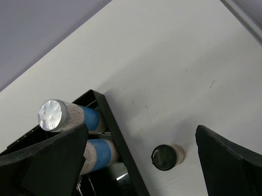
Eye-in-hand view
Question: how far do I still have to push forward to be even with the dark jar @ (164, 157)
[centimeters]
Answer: 5

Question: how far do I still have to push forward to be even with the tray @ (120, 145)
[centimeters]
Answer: 11

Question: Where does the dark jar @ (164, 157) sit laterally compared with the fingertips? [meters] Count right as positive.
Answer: +0.03

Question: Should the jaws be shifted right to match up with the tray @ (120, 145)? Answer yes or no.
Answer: No

